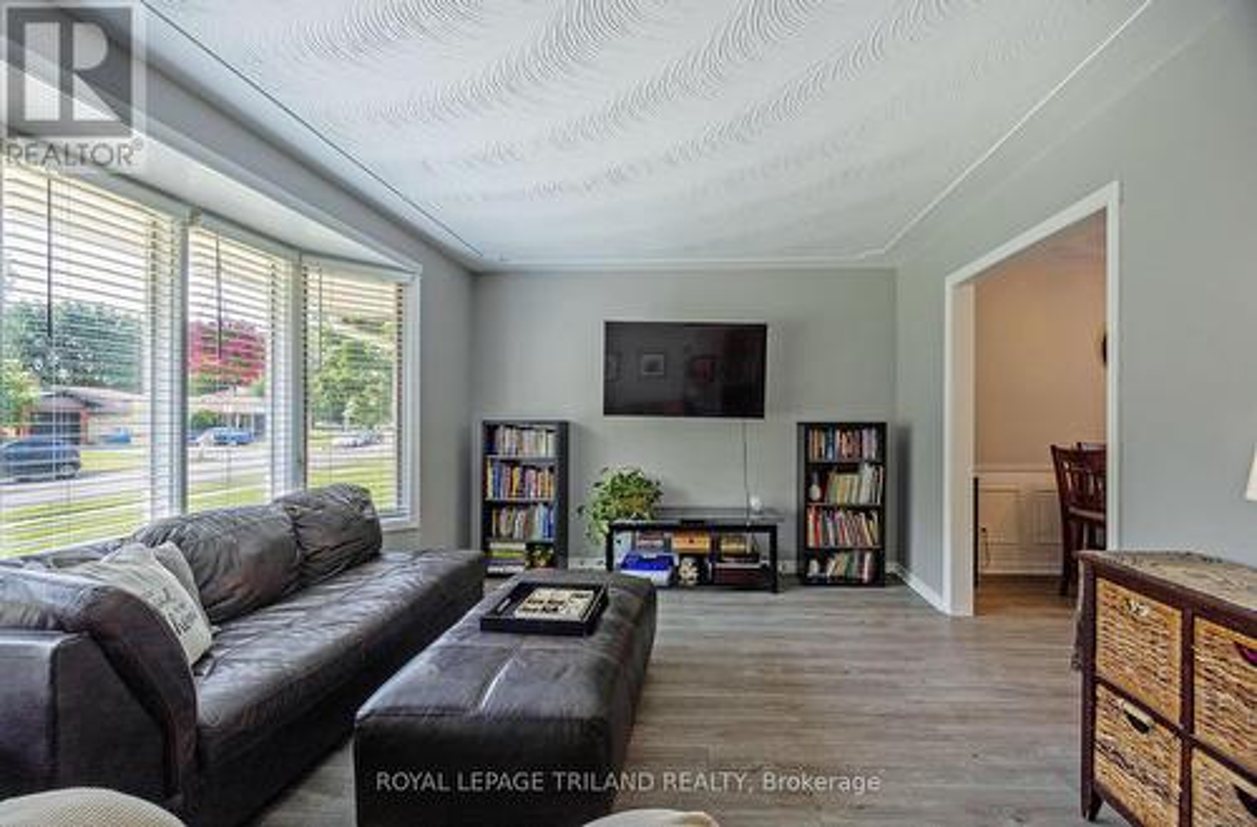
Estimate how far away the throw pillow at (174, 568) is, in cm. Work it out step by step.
Opposite edges: (105, 556), (209, 625)
Physical size: about 44.1 cm
Size in pixels = sqrt((209 - 105)^2 + (625 - 556)^2) = 125 px
Focal length: about 610 px
Distance = focal length * physical size / size in pixels = 610 * 44.1 / 125 = 215.2 cm
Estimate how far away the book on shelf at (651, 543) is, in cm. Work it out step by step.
Opposite edges: (633, 541), (670, 541)
Physical size: about 26.9 cm
Size in pixels = 670 - 633 = 37 px
Distance = focal length * physical size / size in pixels = 610 * 26.9 / 37 = 443.5 cm
